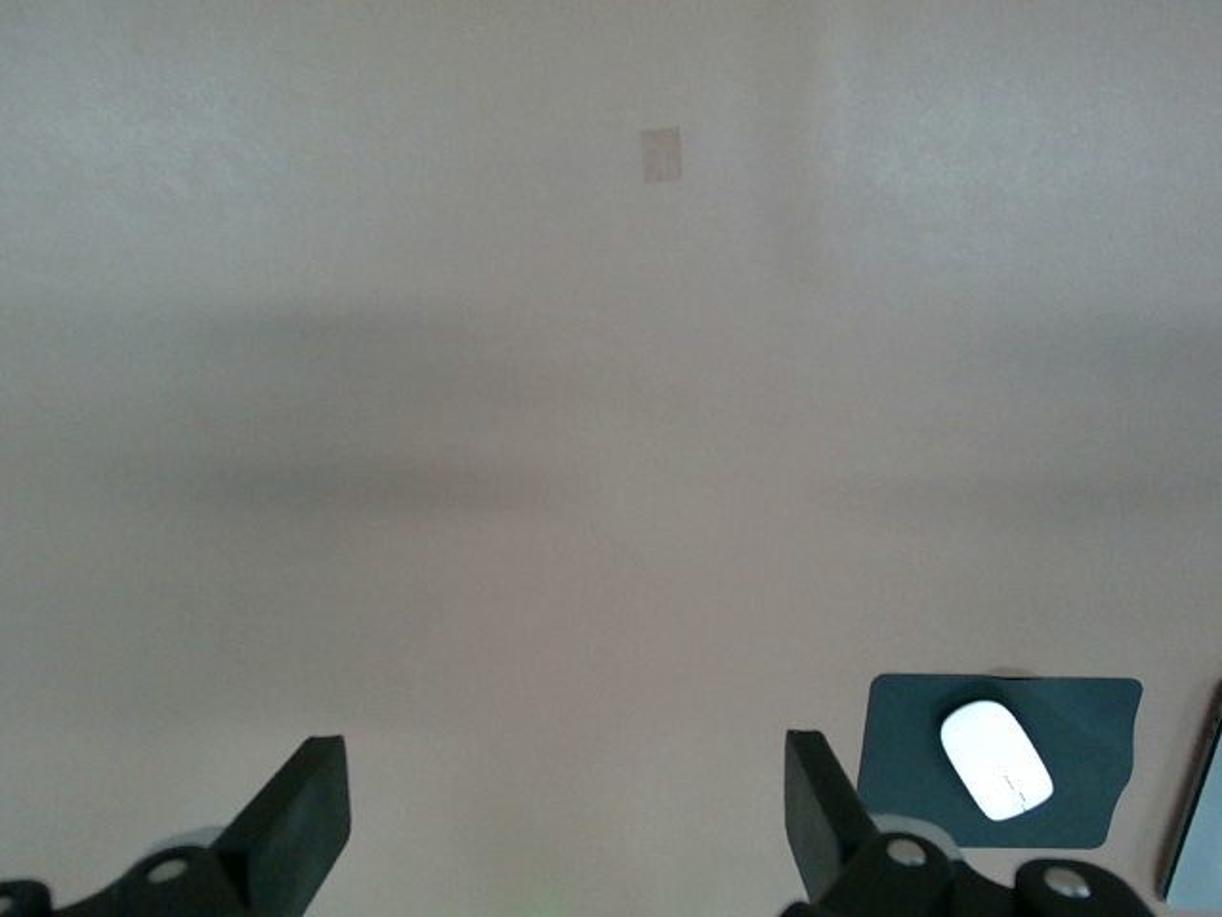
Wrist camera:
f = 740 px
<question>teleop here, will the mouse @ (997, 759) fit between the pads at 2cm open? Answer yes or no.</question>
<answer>no</answer>
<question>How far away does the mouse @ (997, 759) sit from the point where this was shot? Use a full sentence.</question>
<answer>In camera coordinates, the mouse @ (997, 759) has a depth of 0.543m.</answer>
